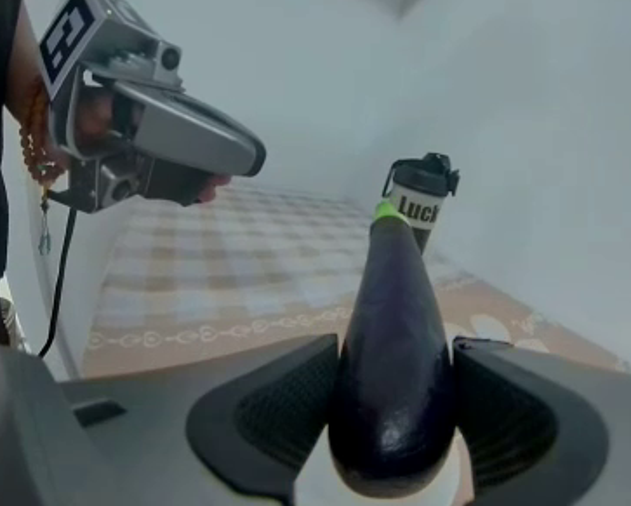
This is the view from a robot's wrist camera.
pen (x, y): Pen not visible
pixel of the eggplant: (390,341)
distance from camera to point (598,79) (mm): 225
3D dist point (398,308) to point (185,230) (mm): 439
